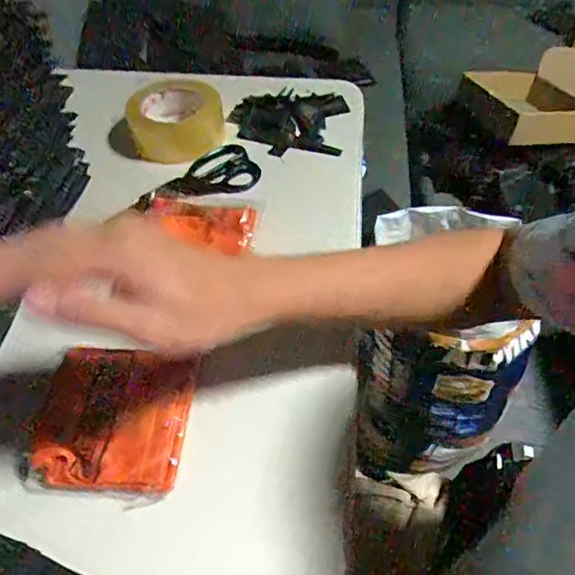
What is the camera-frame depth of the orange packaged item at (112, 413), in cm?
41.5
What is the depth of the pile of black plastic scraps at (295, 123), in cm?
68.8
